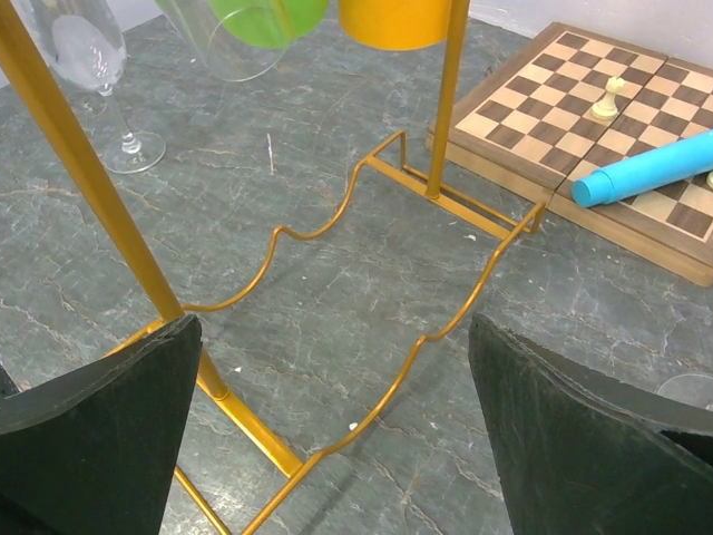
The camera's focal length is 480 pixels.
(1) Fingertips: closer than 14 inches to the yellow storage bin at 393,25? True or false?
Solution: True.
